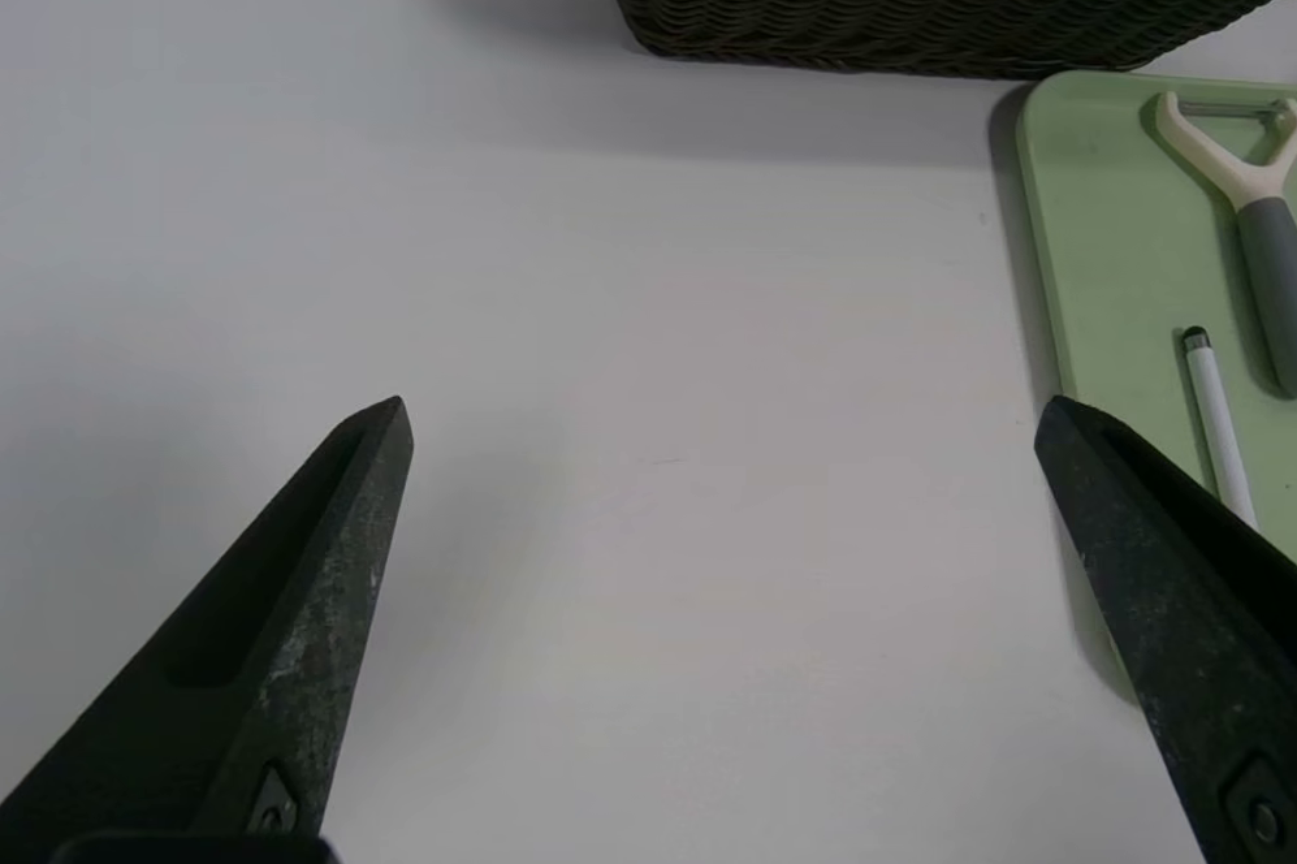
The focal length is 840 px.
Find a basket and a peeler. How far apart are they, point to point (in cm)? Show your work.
Basket: at (1019, 33), depth: about 33.1 cm
Peeler: at (1291, 302), depth: about 32.3 cm
Offset in the image plane: about 14.9 cm
Depth offset = 33.1 - 32.3 = 0.8 cm
Total distance = sqrt(offset in the image plane^2 + depth offset^2) = sqrt(14.9^2 + 0.8^2) = 14.9 cm
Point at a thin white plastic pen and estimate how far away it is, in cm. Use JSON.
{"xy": [1198, 348], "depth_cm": 32.3}
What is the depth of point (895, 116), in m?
0.355
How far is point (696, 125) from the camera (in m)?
0.343
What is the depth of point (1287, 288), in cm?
32.5
